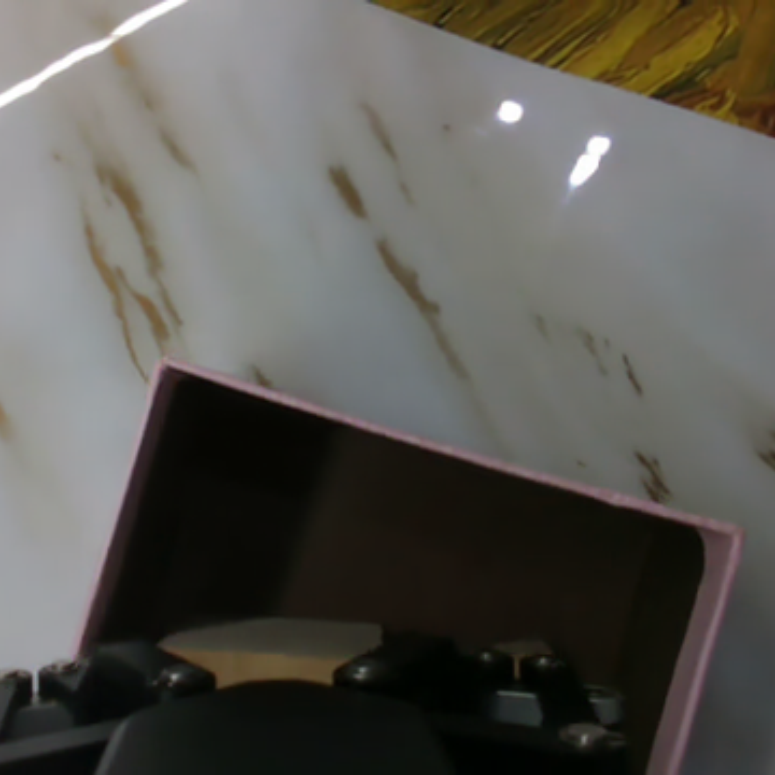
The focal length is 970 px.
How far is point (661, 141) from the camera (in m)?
0.31
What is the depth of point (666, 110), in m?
0.31
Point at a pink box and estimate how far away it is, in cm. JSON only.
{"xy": [306, 515], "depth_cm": 30.5}
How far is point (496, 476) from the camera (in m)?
0.30
